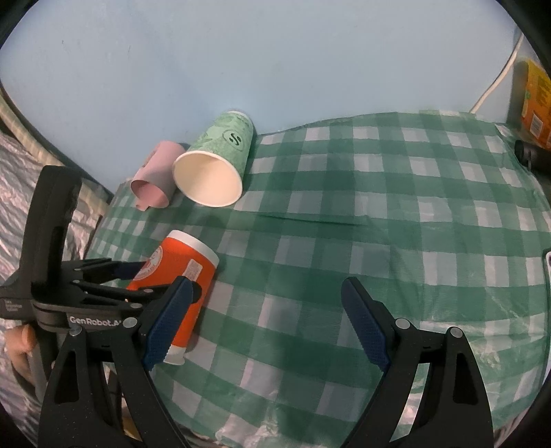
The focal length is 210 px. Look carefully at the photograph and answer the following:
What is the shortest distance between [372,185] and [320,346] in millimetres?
157

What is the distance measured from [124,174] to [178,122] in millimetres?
270

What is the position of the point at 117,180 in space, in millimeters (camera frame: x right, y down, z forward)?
(-425, -124, 484)

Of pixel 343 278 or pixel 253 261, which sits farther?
pixel 253 261

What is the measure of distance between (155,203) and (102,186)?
41.5 centimetres

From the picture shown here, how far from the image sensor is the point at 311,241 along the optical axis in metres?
0.19

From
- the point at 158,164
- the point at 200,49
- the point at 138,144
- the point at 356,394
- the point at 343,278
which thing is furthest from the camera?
the point at 138,144

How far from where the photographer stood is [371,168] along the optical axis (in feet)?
0.68

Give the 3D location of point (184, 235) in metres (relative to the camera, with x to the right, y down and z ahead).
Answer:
(-0.073, 0.010, 0.178)

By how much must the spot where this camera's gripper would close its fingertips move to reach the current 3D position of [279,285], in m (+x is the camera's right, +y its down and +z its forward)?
(0.009, 0.016, 0.050)

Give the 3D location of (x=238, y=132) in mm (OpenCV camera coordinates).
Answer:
(-37, -114, 246)

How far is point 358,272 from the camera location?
159mm

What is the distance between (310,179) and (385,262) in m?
0.12

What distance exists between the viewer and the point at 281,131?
298 mm

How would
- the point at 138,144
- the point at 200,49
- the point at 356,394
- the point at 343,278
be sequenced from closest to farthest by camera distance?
the point at 356,394, the point at 343,278, the point at 200,49, the point at 138,144

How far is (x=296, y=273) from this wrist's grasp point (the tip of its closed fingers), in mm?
56

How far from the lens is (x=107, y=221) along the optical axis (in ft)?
1.30

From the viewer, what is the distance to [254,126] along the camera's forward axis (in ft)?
1.00

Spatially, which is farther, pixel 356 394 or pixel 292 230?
pixel 292 230

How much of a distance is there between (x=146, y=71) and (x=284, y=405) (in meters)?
0.43

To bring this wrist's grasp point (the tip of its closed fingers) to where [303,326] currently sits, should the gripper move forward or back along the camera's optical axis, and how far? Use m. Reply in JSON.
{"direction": "forward", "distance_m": 0.024}

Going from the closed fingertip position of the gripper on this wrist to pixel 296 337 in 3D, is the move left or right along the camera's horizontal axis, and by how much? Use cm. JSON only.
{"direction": "right", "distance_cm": 2.1}

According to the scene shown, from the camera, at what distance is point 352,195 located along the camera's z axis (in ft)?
0.65

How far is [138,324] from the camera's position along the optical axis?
0.217 feet

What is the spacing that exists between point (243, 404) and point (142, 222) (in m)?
0.31

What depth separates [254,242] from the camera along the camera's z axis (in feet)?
0.70

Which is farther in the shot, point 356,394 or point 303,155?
point 303,155
